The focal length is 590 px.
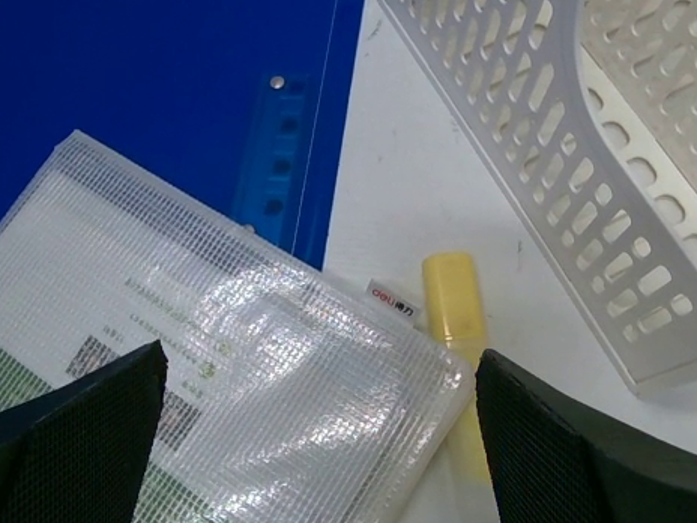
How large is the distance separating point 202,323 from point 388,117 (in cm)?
14.6

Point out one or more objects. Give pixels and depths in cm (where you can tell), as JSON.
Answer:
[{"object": "blue folder", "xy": [149, 90], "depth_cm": 31.6}, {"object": "clear mesh pouch", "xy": [254, 405]}, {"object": "yellow highlighter", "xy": [451, 314], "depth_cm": 26.1}]

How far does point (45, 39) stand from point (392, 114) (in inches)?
7.92

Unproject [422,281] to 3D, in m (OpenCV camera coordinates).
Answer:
(0.034, 0.010, 0.274)

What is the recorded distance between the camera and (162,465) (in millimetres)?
244

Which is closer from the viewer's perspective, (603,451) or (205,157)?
(603,451)

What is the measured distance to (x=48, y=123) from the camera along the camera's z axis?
0.31 meters

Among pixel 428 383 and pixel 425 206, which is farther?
pixel 425 206

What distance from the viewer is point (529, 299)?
0.916ft

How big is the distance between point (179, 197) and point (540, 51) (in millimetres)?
172

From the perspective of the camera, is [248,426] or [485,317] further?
[485,317]

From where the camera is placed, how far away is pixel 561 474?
90mm

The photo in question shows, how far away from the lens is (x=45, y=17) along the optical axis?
33.9 cm

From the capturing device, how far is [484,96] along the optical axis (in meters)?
0.28

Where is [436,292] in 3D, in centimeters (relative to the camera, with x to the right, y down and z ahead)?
(3.9, 1.4, 26.5)

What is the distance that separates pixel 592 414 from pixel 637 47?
0.25 meters

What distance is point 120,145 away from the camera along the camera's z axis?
1.000 ft

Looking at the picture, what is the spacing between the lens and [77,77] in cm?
32.2
